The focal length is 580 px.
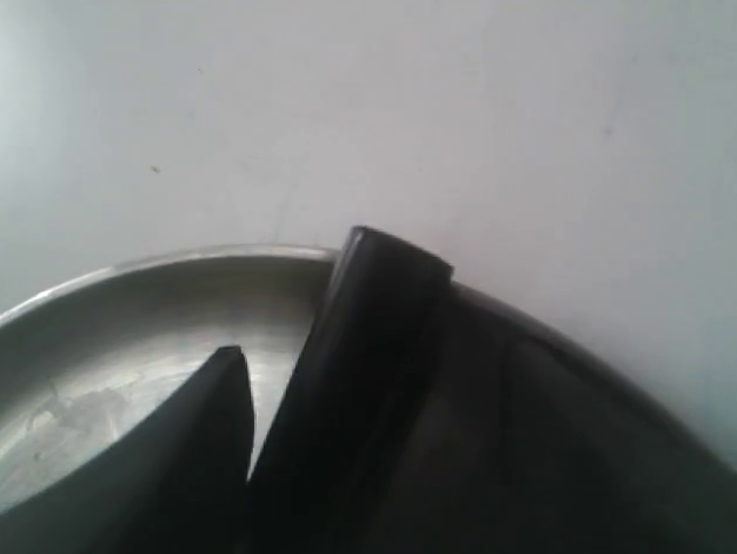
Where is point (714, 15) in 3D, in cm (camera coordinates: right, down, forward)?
(10.1, -7.6, 16.8)

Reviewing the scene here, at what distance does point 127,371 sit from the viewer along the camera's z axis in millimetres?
170

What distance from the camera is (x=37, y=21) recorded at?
0.230 meters

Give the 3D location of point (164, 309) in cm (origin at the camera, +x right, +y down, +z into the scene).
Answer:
(-5.9, 0.9, 16.9)

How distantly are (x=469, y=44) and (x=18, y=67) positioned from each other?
0.569ft

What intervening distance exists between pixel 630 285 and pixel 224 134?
134 mm

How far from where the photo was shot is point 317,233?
175mm

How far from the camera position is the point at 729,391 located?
0.141 metres

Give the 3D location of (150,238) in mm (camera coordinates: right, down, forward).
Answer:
(-70, -12, 187)

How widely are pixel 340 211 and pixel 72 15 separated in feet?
0.479

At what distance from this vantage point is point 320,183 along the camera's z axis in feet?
0.594

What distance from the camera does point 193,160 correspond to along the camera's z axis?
19.3cm

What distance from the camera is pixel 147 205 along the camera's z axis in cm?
19.1

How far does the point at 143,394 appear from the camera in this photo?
16.7cm

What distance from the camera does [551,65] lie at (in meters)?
0.176

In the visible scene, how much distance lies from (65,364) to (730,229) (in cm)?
18.8

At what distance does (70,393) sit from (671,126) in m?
0.187
